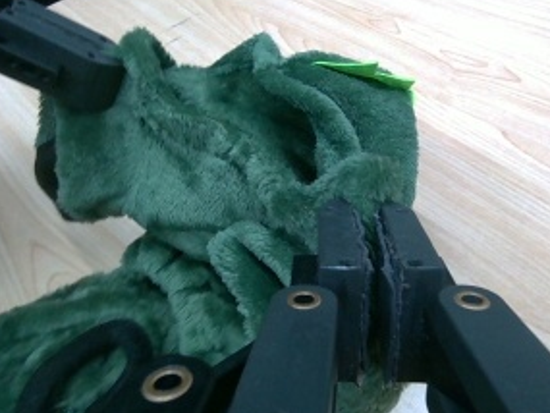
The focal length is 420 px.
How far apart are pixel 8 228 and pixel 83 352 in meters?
0.142

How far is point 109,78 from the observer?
6.28 inches

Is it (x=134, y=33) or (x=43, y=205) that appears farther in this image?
(x=43, y=205)

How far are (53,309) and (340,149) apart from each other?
147mm

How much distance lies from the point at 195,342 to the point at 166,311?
31 mm

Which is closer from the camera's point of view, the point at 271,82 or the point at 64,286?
the point at 271,82

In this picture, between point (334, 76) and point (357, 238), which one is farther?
point (334, 76)

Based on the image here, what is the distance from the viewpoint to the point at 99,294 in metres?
0.191

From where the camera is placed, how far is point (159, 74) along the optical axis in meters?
0.167

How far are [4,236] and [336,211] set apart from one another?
0.236 m

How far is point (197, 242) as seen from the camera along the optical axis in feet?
0.529

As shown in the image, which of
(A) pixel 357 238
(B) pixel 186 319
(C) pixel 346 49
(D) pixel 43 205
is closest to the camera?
(A) pixel 357 238

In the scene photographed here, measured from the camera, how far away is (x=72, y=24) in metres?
0.165

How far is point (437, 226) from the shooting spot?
0.666ft

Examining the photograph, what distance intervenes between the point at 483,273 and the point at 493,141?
0.087 m

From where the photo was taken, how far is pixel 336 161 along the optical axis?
109mm

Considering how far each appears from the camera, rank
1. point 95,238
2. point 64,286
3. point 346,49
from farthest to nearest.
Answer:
point 346,49, point 95,238, point 64,286

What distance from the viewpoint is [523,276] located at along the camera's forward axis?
0.178 meters

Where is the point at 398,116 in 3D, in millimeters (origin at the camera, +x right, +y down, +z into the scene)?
(38, -27, 124)

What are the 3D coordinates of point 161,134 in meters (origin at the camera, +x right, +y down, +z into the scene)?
(-0.040, -0.026, 0.157)

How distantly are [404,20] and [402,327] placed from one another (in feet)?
1.007

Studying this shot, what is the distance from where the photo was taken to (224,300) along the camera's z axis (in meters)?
0.166

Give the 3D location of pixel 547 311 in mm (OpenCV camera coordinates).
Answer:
(116, 45, 166)
